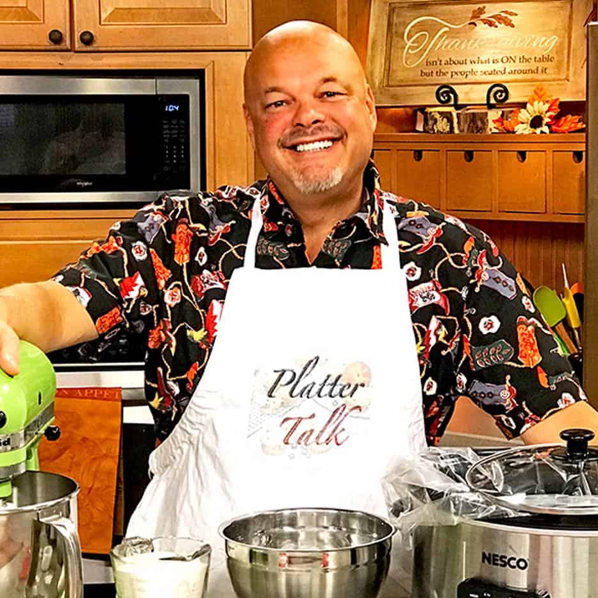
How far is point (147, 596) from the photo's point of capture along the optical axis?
1.32 meters

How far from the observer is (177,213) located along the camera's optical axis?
2004mm

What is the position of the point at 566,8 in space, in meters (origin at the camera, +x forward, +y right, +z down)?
(3.17, 0.68, -0.74)

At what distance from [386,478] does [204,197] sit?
0.75m

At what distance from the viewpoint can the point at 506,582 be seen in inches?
49.2

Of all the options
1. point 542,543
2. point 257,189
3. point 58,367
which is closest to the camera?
point 542,543

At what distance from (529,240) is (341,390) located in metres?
1.69

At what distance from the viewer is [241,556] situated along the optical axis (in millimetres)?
1344

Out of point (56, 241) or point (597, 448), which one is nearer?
point (597, 448)

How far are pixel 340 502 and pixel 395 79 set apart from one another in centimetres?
187

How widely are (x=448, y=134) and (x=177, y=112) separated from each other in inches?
29.1

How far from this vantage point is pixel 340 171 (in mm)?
1915

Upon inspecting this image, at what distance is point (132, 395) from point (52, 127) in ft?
2.32

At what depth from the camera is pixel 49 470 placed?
9.23 feet

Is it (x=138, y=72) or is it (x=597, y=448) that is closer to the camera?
(x=597, y=448)

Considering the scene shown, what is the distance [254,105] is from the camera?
6.56 ft

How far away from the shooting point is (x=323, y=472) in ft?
5.82

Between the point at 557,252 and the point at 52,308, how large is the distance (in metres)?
1.90

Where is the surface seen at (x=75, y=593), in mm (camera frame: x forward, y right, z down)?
(1264, -225, 297)

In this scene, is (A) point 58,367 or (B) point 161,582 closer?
(B) point 161,582

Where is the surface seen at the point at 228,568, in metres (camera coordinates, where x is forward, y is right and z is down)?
(1.37, -0.08, 0.30)

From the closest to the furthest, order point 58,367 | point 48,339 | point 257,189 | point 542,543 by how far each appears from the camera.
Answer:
point 542,543 < point 48,339 < point 257,189 < point 58,367

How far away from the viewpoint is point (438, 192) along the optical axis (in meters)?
3.34
